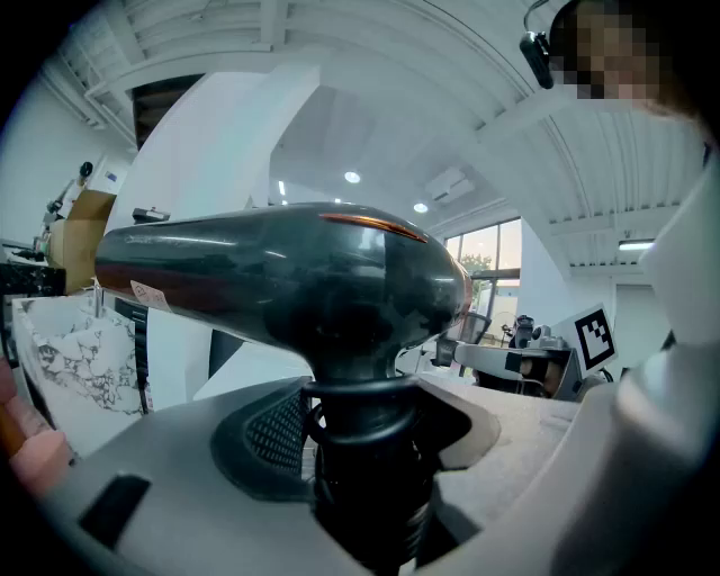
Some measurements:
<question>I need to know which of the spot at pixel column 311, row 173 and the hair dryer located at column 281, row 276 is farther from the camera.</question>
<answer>the spot at pixel column 311, row 173</answer>
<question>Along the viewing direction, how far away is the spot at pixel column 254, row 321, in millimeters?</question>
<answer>74mm</answer>
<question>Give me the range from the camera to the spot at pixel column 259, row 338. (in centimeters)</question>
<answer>8.1cm</answer>
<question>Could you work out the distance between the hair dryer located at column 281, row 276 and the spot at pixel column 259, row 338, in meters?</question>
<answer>0.040m</answer>
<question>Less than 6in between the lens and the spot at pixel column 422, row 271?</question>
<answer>yes</answer>
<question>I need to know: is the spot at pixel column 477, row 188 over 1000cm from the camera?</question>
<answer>no</answer>
